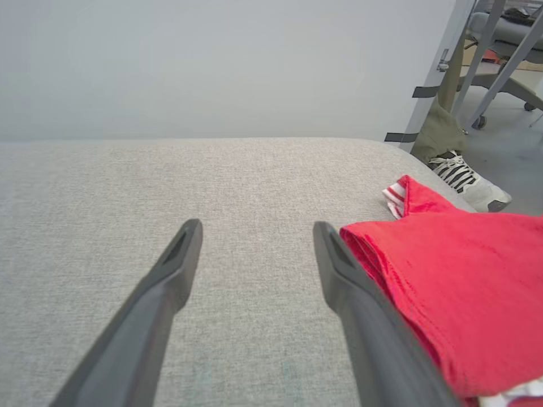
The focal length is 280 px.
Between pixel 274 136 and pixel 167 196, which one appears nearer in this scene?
pixel 167 196

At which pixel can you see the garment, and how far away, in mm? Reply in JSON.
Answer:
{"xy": [485, 288], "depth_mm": 182}

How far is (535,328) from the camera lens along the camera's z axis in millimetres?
164

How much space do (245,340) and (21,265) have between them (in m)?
0.171

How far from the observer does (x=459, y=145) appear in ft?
2.558

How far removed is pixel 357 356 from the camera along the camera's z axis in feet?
0.228

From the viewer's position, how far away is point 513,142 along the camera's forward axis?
144.4cm

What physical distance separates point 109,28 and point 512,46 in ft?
5.642

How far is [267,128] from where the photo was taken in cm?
57.2

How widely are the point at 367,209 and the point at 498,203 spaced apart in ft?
1.843

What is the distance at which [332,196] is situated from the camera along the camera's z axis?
11.41 inches

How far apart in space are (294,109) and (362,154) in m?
0.219

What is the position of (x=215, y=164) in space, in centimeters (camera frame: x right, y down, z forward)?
(-6.5, -4.5, 32.0)

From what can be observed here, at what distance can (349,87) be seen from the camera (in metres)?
0.530

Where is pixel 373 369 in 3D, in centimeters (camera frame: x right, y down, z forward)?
(2.2, 3.7, 6.3)

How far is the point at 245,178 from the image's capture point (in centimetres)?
30.0

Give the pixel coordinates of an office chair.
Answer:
(519, 34)

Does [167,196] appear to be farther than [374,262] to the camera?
Yes

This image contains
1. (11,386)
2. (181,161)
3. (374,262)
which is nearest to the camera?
(11,386)
